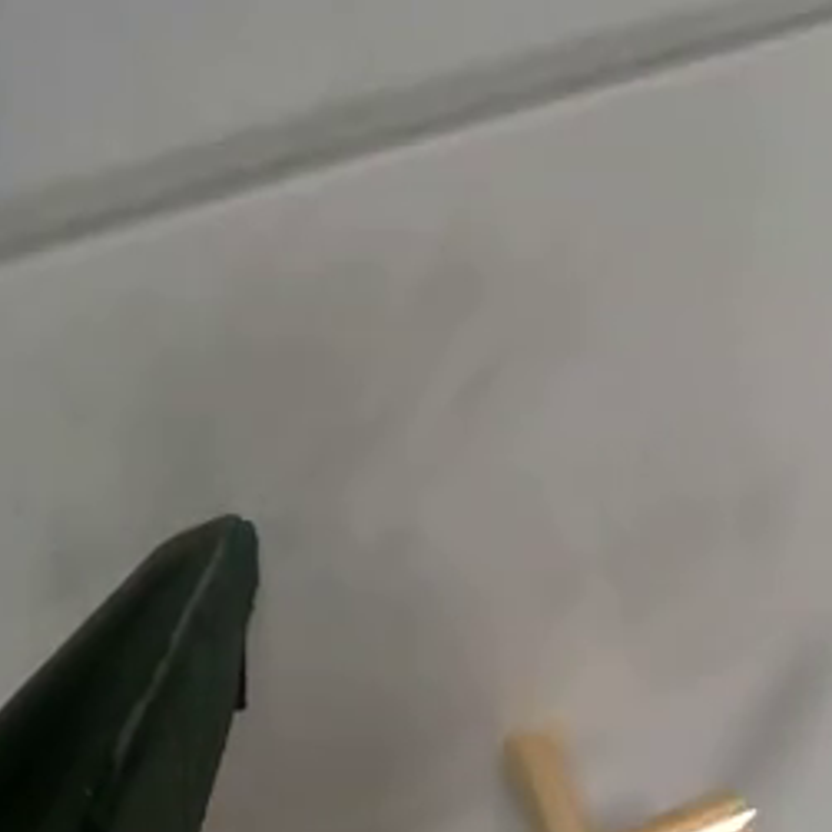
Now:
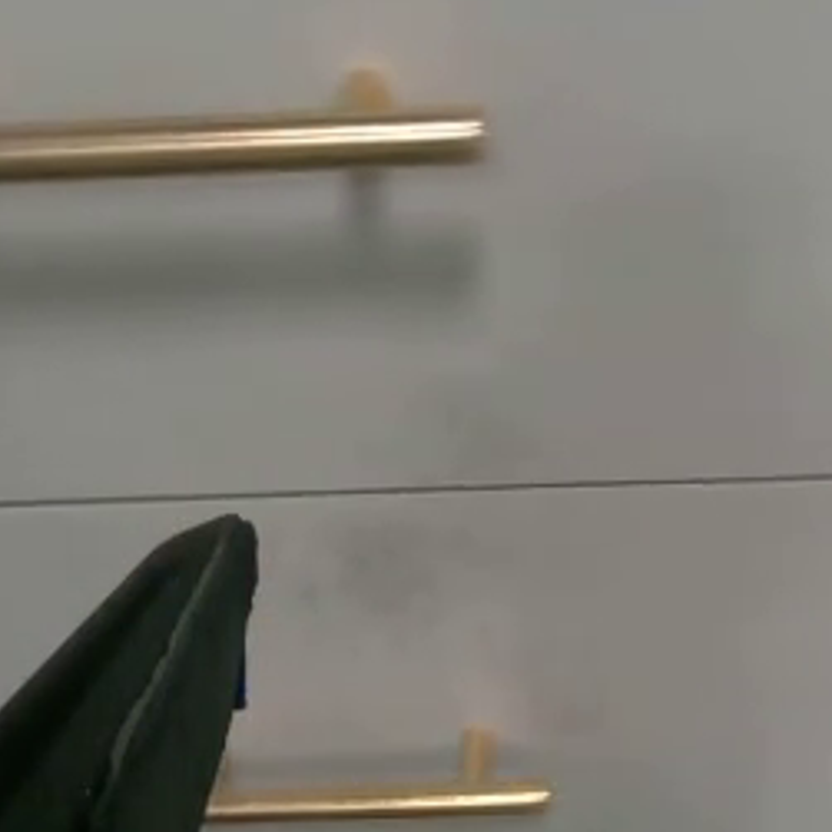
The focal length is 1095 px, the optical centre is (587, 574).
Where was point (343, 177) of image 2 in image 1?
out of view
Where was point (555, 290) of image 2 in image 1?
out of view
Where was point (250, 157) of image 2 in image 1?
out of view
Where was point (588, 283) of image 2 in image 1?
out of view
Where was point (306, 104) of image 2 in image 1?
out of view
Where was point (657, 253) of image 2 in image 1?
out of view
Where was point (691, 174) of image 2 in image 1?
out of view
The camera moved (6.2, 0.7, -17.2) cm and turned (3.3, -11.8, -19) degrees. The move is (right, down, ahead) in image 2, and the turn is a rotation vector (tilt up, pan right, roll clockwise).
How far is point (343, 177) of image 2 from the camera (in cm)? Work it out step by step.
Match in image 1: out of view, so can't triangulate
Depth ≈ 25.3 cm
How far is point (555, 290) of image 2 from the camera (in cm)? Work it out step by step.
Match in image 1: out of view, so can't triangulate
Depth ≈ 27.9 cm
